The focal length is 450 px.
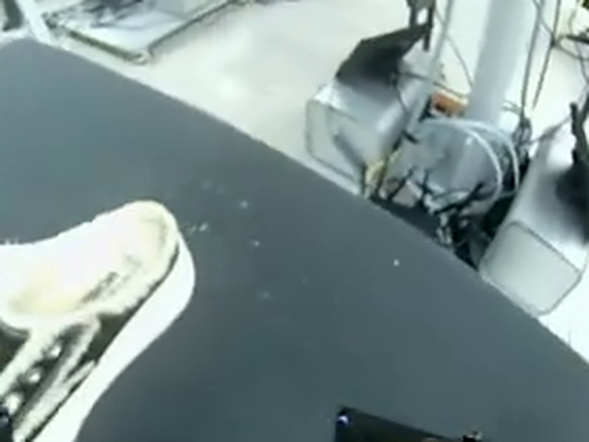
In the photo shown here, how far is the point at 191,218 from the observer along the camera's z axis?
34.3cm

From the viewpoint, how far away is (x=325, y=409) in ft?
0.842

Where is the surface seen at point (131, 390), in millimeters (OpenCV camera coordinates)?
(-103, 111, 259)

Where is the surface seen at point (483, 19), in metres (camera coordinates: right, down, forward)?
(1.083, -1.073, 2.080)

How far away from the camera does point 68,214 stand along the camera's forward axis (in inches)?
13.67

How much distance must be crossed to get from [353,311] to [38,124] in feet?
1.268

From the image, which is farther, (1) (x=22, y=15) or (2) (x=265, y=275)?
(1) (x=22, y=15)

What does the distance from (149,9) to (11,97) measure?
1732mm

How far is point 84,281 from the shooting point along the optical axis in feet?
0.889

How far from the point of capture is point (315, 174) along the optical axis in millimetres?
371

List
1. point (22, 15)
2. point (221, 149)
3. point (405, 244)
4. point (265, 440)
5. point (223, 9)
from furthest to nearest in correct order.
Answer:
point (223, 9)
point (22, 15)
point (221, 149)
point (405, 244)
point (265, 440)

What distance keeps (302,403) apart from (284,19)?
200.4cm

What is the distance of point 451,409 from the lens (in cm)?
25.6

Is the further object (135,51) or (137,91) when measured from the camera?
(135,51)

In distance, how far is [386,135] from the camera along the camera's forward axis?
106.5 centimetres

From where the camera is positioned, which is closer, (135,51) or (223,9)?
(135,51)

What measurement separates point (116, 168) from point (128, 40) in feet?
5.464

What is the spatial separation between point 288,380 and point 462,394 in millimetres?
118

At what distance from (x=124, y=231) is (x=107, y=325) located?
8.2 cm

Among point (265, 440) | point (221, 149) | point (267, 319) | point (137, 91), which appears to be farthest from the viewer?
point (137, 91)

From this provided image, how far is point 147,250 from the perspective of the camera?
28.3cm

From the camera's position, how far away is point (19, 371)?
17.0 cm

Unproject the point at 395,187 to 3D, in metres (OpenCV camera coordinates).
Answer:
(0.264, -0.088, 1.134)
